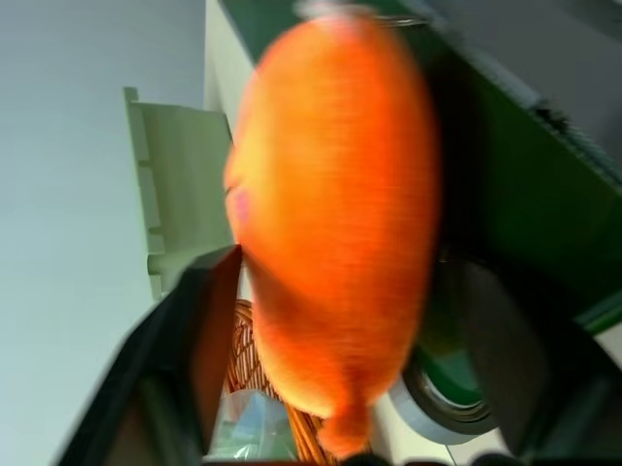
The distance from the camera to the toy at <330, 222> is 81 millimetres.
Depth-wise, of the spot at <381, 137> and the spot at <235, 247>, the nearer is the spot at <381, 137>.
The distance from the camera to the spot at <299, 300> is 86 millimetres.
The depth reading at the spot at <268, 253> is 91 millimetres.
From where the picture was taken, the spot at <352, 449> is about 83 millimetres away.
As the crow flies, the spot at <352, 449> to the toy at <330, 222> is 50 millimetres.
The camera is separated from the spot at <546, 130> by 71 millimetres.
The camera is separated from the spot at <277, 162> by 87 millimetres.
